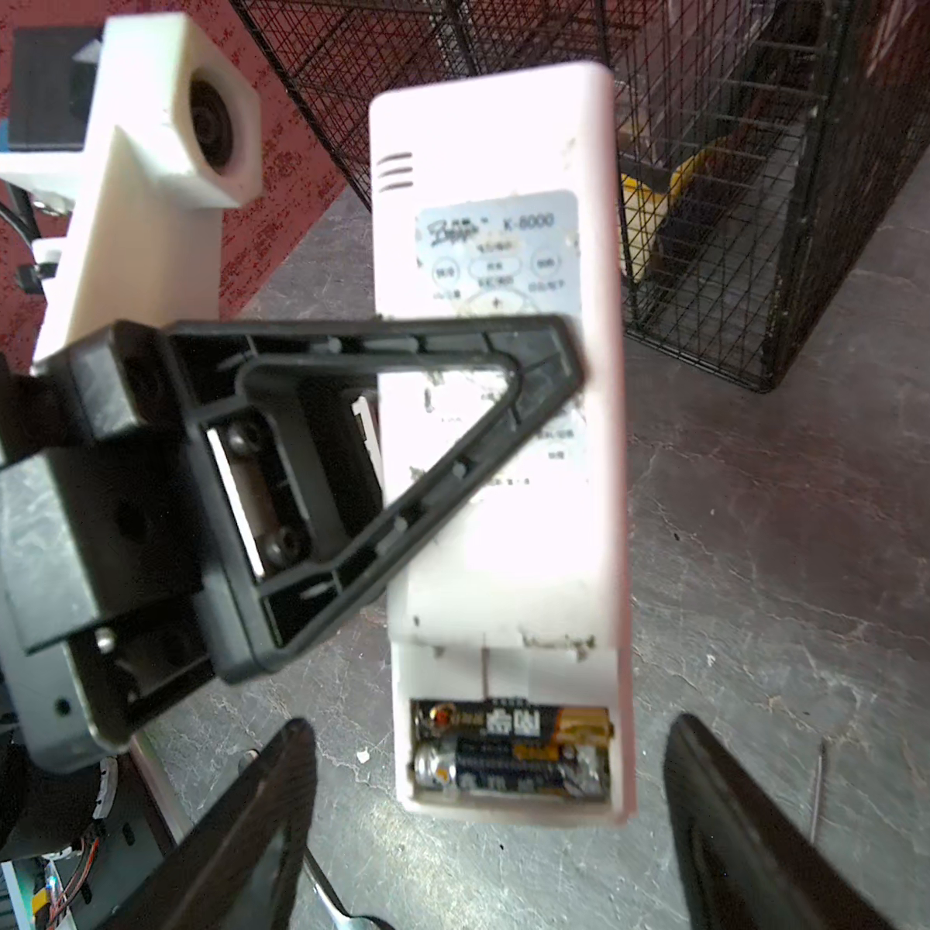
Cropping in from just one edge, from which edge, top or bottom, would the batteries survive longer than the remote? top
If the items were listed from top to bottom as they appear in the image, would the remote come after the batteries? no
